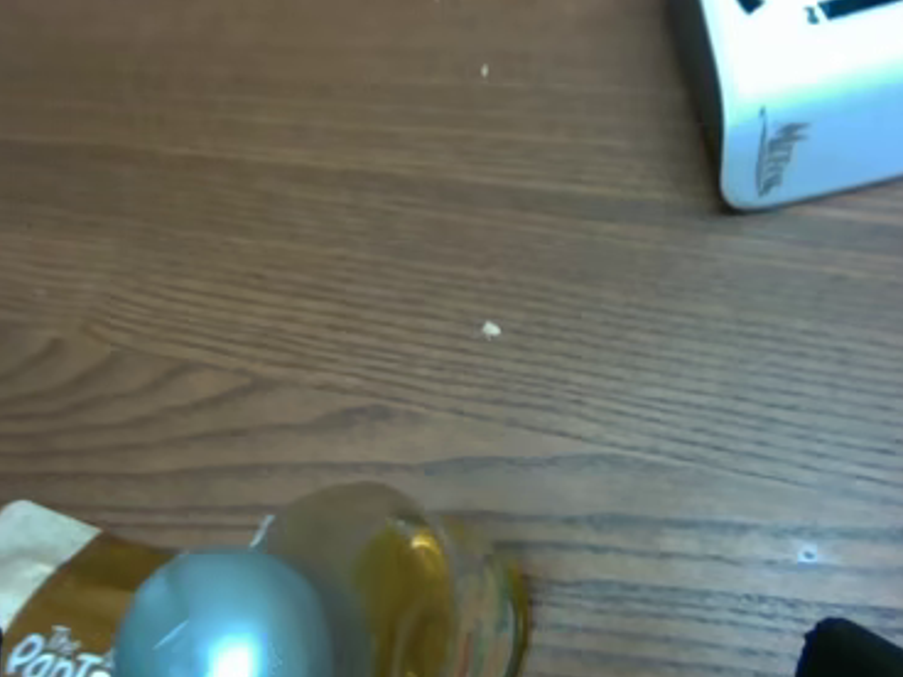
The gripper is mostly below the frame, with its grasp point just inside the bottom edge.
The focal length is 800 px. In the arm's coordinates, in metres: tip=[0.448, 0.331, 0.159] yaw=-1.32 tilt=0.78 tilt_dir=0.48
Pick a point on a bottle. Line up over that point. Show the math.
Bottle: at (425, 611)
Going straight down, the gripper lands at: (525, 641)
Error right in the image ≈ -0.009 m
Error up in the image ≈ 0.005 m
Image right, in the arm's axes = (cos(yaw), sin(yaw)) = (cos(-1.32), sin(-1.32)) = (0.248, -0.969)
Image up, in the arm's axes = (-sin(yaw), cos(yaw)) = (0.969, 0.248)
Move = error right * image right + error up * image up = -0.009 * (0.248, -0.969) + 0.005 * (0.969, 0.248) = (0.003, 0.010) m
New position = tip + move = (0.448, 0.331) + (0.003, 0.010) = (0.451, 0.341) m
Distance to move = sqrt(0.003^2 + 0.010^2) = 0.010 m
Lined up before the move (within 0.02 m)? 0.010 < 0.02, so yes
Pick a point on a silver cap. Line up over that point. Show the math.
Silver cap: at (229, 661)
Going straight down, the gripper lands at: (525, 641)
Error right in the image ≈ -0.022 m
Error up in the image ≈ -0.001 m
Image right, in the arm's axes = (cos(yaw), sin(yaw)) = (cos(-1.32), sin(-1.32)) = (0.248, -0.969)
Image up, in the arm's axes = (-sin(yaw), cos(yaw)) = (0.969, 0.248)
Move = error right * image right + error up * image up = -0.022 * (0.248, -0.969) + (-0.001) * (0.969, 0.248) = (-0.006, 0.021) m
New position = tip + move = (0.448, 0.331) + (-0.006, 0.021) = (0.442, 0.352) m
Distance to move = sqrt((-0.006)^2 + 0.021^2) = 0.022 m
Lined up before the move (within 0.02 m)? 0.022 >= 0.02, so no
